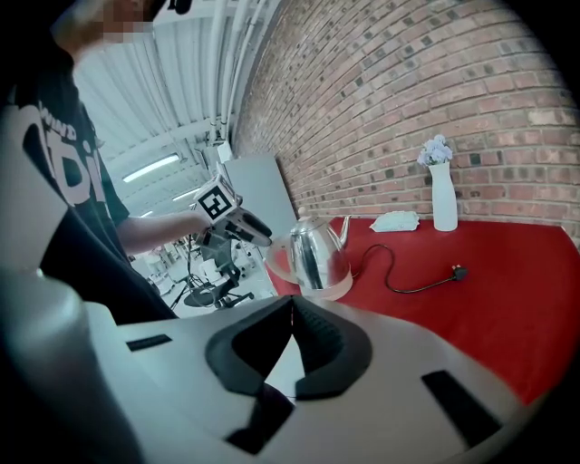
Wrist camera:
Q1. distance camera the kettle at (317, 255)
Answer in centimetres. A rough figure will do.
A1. 31

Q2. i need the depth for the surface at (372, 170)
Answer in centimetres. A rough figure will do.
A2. 62

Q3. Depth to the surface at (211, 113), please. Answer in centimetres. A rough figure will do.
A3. 149

